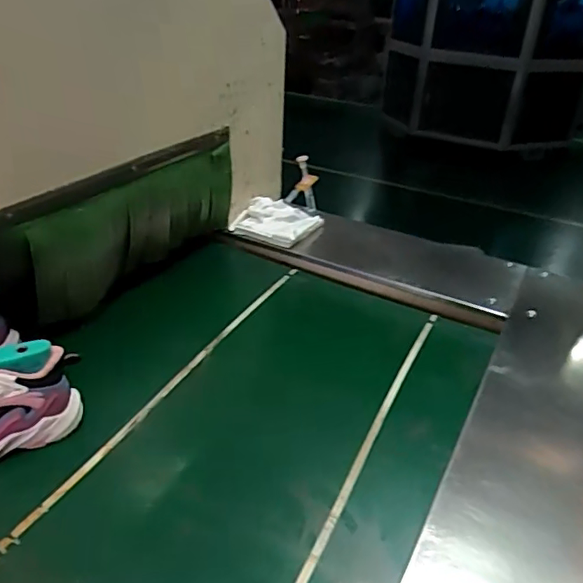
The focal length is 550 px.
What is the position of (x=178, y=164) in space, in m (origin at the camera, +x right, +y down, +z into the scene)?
(-0.206, -0.231, 0.990)

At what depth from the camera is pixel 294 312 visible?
101.3 centimetres

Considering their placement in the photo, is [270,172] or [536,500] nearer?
[536,500]

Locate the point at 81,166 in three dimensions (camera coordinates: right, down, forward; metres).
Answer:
(-0.296, -0.177, 0.769)

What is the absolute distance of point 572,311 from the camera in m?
1.01

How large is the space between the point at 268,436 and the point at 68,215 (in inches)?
17.15

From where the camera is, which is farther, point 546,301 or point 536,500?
point 546,301

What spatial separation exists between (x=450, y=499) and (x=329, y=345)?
342mm

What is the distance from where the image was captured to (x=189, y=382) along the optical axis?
842mm

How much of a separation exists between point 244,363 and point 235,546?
1.048 feet

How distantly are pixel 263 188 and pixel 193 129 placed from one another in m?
0.29

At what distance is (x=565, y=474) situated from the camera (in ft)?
2.25

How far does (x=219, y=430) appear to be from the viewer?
0.77 metres

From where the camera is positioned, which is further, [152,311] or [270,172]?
[270,172]

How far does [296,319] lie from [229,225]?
0.34 metres

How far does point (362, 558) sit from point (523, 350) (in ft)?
1.52

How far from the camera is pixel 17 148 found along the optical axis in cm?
65.9

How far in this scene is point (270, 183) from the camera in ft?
4.23

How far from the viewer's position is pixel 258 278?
114.1 centimetres

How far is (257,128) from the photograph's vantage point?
1.20m

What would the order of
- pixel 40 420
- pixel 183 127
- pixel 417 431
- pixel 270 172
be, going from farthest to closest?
pixel 270 172 → pixel 183 127 → pixel 417 431 → pixel 40 420

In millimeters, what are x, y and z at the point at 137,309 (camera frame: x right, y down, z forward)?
(-287, 33, 1018)

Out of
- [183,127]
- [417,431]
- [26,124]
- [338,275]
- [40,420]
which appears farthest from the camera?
[338,275]
